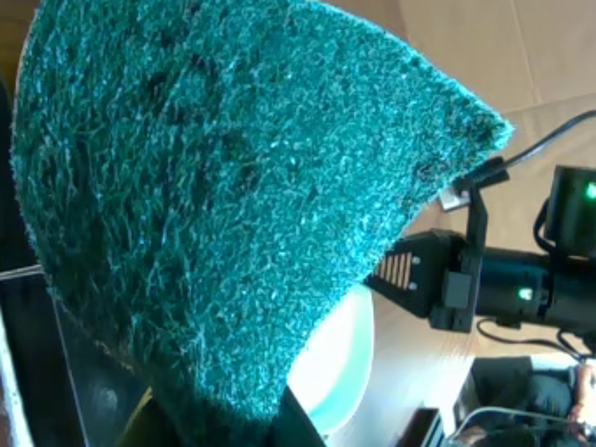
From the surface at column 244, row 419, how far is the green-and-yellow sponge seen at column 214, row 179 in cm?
3.1 cm.
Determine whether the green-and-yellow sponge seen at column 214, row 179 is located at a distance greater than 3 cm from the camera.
Yes.
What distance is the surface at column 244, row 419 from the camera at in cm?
7.3 cm.
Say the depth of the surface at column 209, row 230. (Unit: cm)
7.3 cm.
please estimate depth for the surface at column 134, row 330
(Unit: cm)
7.3 cm.
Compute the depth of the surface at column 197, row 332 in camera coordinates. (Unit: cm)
7.2 cm.
